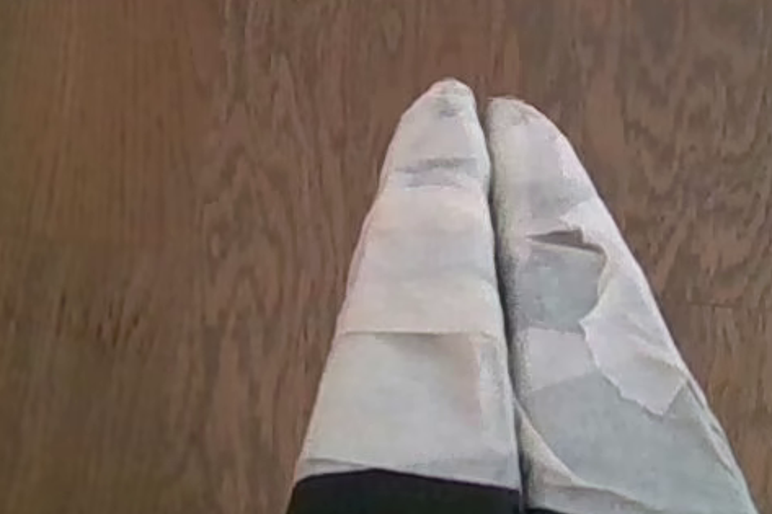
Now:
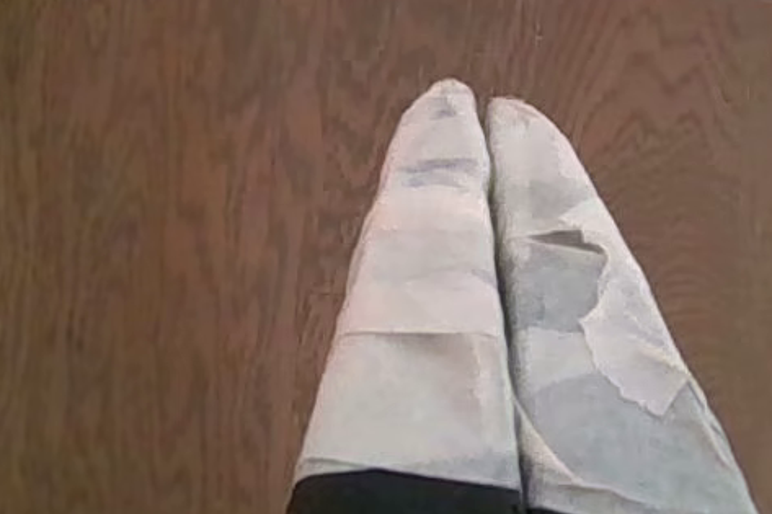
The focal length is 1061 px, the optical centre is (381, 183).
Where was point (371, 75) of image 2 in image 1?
[668, 81]
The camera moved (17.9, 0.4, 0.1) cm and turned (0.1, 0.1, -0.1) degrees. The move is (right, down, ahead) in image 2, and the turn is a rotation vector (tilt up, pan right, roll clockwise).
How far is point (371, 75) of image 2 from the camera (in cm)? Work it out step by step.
Match in image 1: (668, 81)
Lens distortion: small
Without the rotation = (668, 81) rotated by (-0.1, -0.1, 0.1) degrees = (666, 83)
Disparity in x = 666 − 371 = 295 px
Pixels from centre = 666 − 381 = 285 px
Depth = (focal length × move right − pixels from centre × move ahead) ÷ disparity = (1061 × 17.9 − 285 × 0.1) ÷ 295 = (18991.9 − 28.5) ÷ 295 = 18963.4 ÷ 295 = 64.3 cm
